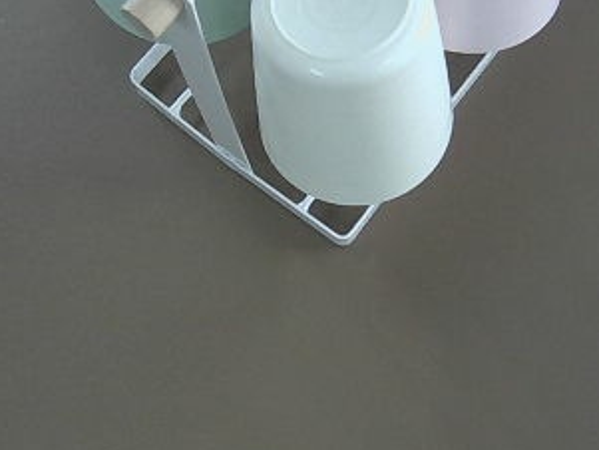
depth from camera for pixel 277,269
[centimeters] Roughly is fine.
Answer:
43 centimeters.
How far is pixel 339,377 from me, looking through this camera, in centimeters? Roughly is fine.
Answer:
42 centimeters.
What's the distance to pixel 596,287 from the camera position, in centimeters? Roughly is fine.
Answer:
42 centimeters.
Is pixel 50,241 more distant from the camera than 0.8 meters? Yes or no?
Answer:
No.
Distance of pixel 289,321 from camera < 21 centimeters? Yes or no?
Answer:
No.
